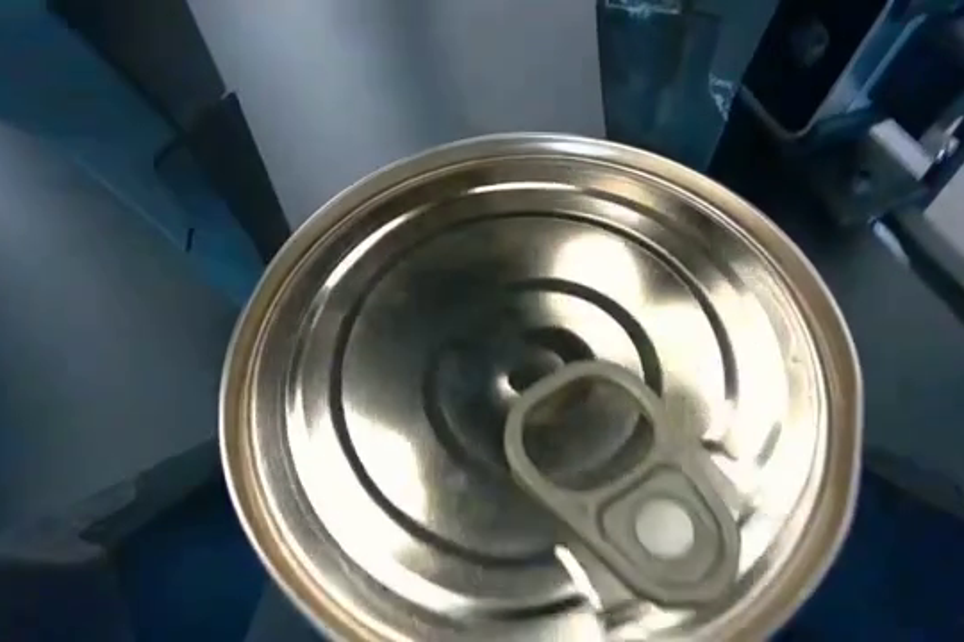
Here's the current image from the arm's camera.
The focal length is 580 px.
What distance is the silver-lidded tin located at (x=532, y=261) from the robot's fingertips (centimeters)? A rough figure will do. About 4 cm straight-line.
